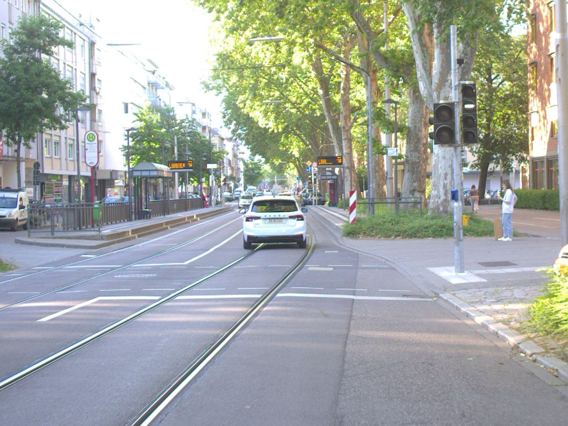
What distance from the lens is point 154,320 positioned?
15392 millimetres

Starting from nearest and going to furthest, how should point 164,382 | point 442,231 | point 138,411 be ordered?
1. point 138,411
2. point 164,382
3. point 442,231

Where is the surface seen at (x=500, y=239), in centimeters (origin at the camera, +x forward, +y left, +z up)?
(3456, -591, -72)

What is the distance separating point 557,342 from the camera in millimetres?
12469

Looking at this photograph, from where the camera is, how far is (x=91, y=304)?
57.4 ft

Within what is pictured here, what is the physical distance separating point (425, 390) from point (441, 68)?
29.9m

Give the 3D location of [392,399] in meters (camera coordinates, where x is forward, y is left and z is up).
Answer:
(9.47, -0.81, -1.38)

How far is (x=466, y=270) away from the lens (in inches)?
913

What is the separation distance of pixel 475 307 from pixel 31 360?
23.3 ft

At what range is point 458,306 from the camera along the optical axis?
17.4 meters

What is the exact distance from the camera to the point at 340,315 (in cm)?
1573

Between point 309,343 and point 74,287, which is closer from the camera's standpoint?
point 309,343

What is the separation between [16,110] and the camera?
6106 cm

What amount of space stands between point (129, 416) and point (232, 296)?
976 centimetres

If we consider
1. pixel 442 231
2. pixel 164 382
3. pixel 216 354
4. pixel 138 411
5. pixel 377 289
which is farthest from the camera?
pixel 442 231

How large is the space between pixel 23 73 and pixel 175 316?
47.9 metres

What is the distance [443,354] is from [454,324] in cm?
300

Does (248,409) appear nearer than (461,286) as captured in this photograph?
Yes

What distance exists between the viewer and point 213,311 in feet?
53.6

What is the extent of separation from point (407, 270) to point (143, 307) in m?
8.84

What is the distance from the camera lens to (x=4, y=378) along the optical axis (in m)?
10.7

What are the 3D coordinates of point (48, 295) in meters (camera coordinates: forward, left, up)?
(19.68, 3.64, -1.27)

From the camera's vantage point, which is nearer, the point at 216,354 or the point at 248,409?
the point at 248,409
